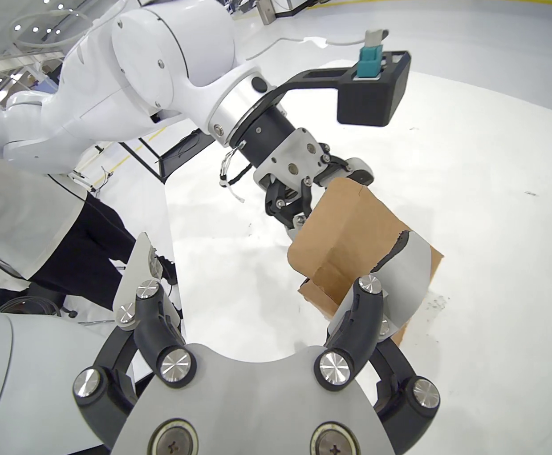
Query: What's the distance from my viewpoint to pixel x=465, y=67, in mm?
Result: 1187 mm
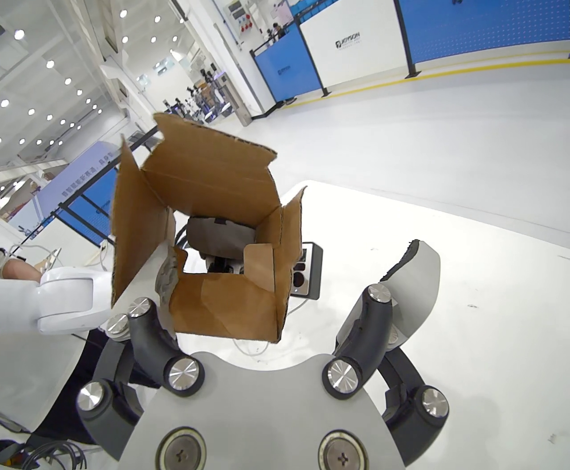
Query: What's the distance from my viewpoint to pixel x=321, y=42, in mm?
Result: 2569 mm
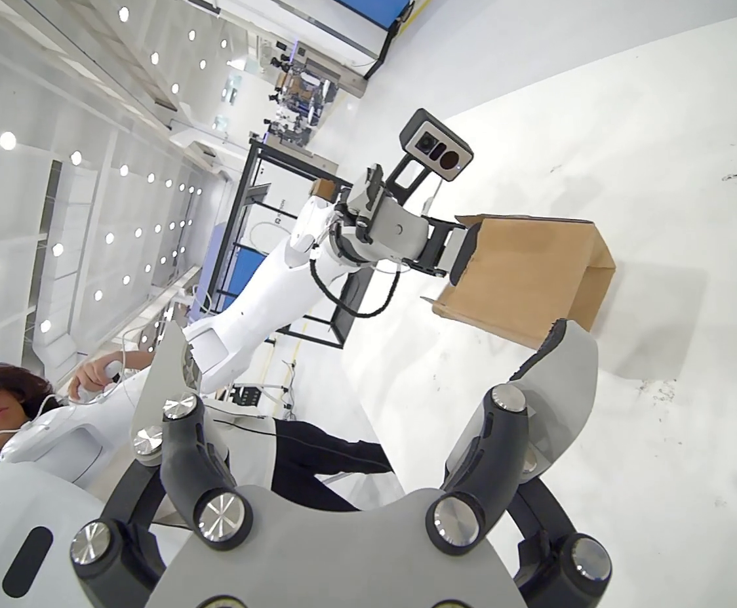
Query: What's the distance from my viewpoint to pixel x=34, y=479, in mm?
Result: 310 mm
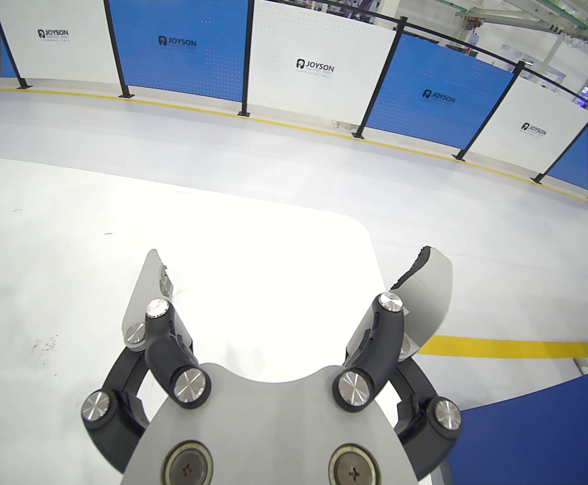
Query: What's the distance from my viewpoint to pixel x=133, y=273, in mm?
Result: 297 mm
